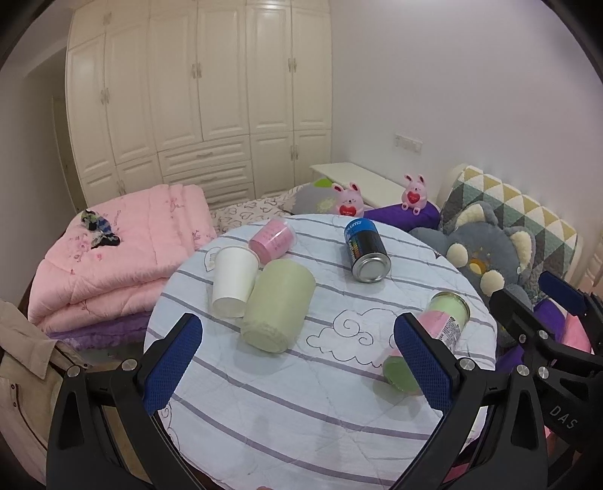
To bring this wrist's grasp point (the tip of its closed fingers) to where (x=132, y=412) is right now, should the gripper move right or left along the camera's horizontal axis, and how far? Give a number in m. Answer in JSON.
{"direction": "left", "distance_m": 0.047}

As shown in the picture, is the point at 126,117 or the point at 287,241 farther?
the point at 126,117

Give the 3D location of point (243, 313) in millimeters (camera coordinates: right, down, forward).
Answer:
(-72, 87, 302)

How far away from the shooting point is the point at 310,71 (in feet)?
5.268

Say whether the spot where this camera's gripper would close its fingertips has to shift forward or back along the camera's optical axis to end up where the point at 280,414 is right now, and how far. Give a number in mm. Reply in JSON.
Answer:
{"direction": "forward", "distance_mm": 69}

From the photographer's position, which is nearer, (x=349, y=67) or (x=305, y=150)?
(x=349, y=67)

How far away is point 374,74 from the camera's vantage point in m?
1.265

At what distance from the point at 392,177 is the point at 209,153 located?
1.432 m

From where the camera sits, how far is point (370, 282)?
36.4 cm

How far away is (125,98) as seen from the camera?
1.141 meters

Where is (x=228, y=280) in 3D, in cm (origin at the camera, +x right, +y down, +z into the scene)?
(-9.1, 4.2, 29.9)

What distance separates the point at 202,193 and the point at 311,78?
4.553ft

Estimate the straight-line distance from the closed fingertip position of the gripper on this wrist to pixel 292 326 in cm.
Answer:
13.7

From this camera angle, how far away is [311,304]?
334mm

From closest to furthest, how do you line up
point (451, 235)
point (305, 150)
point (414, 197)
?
point (451, 235) < point (414, 197) < point (305, 150)

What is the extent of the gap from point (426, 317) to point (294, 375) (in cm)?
17.0

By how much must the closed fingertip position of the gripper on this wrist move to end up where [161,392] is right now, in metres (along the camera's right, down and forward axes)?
(-0.050, 0.019, -0.067)

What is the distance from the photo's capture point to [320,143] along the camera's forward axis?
6.711 feet

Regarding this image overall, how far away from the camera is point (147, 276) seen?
2.209 ft

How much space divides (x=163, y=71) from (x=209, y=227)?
1.405 m

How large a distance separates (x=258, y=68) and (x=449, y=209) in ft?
5.667

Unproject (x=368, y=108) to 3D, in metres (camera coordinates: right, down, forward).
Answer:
(0.537, -1.056, 1.465)

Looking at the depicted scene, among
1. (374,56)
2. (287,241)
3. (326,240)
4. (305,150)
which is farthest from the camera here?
(305,150)

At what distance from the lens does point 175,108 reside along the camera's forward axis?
138.5 cm

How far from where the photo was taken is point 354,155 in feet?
5.979

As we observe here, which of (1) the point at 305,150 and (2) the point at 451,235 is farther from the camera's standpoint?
(1) the point at 305,150

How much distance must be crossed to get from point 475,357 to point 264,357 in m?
0.291
